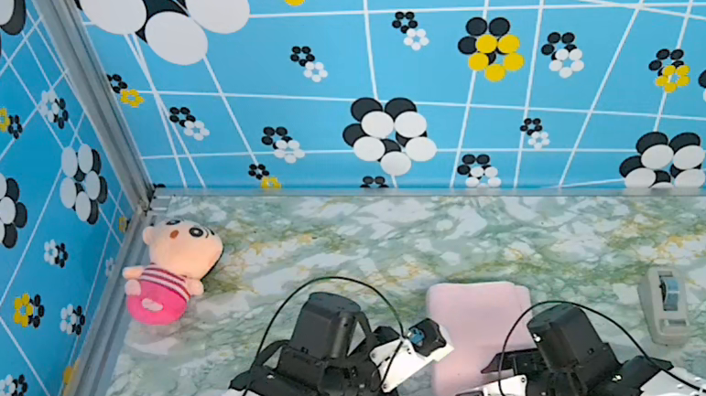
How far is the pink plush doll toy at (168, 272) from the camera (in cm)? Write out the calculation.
True size ≈ 17.5 cm
Edge pixels: (142, 323), (194, 220)
Size in the image = √((194 - 142)² + (323 - 220)²) = 115 px
Focal length ≈ 670 px
Depth = focal length × true size / size in the image = 670 × 17.5 / 115 = 102.0 cm
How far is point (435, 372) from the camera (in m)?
0.921
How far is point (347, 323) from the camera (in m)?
0.698
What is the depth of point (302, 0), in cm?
99.2
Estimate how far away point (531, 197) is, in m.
1.237
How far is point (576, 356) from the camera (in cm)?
71.0
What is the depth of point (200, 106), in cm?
113.3
